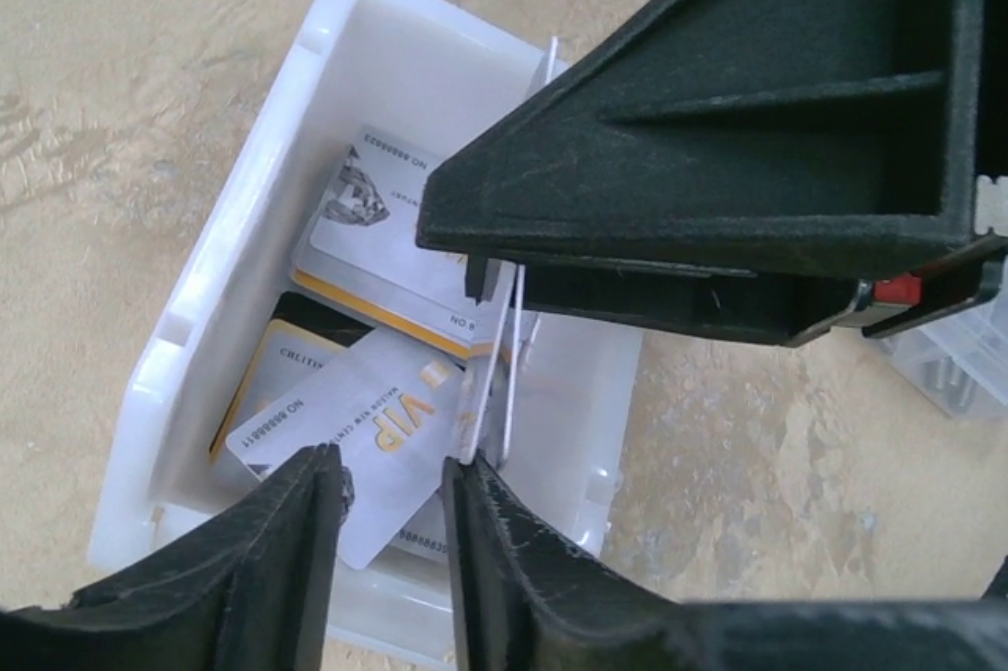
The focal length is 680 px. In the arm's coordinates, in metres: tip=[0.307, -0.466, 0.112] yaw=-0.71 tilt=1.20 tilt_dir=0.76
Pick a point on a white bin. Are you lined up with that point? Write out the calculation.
White bin: pixel (405, 66)
Going straight down, the gripper lands at: (353, 498)
Offset right in the image ≈ 0.006 m
Offset up in the image ≈ 0.131 m
Image right, in the arm's axes = (cos(yaw), sin(yaw)) = (cos(-0.71), sin(-0.71)) = (0.758, -0.652)
Image up, in the arm's axes = (-sin(yaw), cos(yaw)) = (0.652, 0.758)
Move = offset right * image right + offset up * image up = 0.006 * (0.758, -0.652) + 0.131 * (0.652, 0.758) = (0.090, 0.095) m
Target = tip + move = (0.307, -0.466) + (0.090, 0.095) = (0.397, -0.371) m
Length of the move = sqrt(0.090^2 + 0.095^2) = 0.131 m
Lined up (within 0.02 m)? 0.131 >= 0.02, so no
